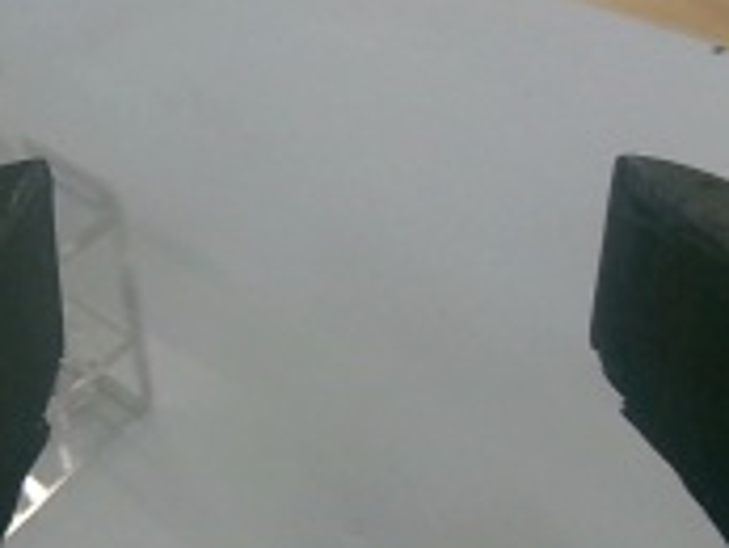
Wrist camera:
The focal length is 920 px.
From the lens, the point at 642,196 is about 9.6 cm away.
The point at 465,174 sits 30.2 cm from the camera.
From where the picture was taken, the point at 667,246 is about 9.2 cm away.
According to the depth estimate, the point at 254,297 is 26.0 cm from the camera.
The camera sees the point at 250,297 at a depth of 26.0 cm.
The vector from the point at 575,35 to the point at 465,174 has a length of 9.8 cm.
